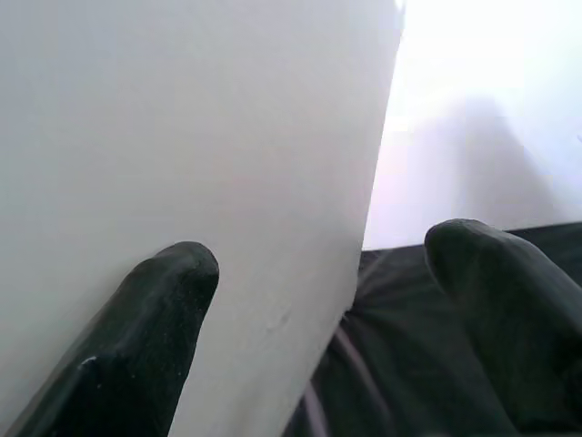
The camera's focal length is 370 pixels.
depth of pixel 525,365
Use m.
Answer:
0.066 metres.
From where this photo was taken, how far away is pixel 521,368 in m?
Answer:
0.066 metres.
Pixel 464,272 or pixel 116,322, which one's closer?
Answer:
Pixel 116,322.
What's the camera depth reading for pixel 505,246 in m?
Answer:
0.076 metres.
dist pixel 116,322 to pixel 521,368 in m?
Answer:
0.072 metres.
